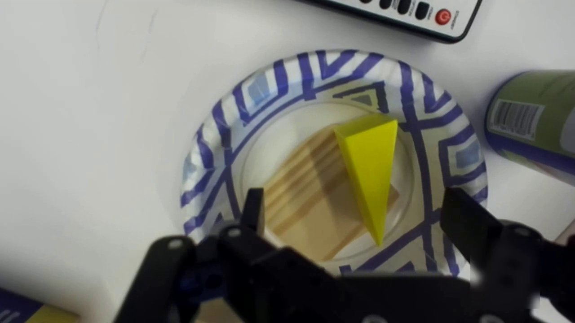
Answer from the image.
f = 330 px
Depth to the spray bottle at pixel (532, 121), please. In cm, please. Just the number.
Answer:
14.9
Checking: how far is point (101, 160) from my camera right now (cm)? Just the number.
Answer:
18.9
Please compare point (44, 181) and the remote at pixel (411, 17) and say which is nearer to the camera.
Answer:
remote at pixel (411, 17)
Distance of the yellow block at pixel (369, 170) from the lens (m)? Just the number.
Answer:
0.155
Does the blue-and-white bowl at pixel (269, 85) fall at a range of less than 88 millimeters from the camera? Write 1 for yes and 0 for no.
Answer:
0
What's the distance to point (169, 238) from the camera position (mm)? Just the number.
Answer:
108
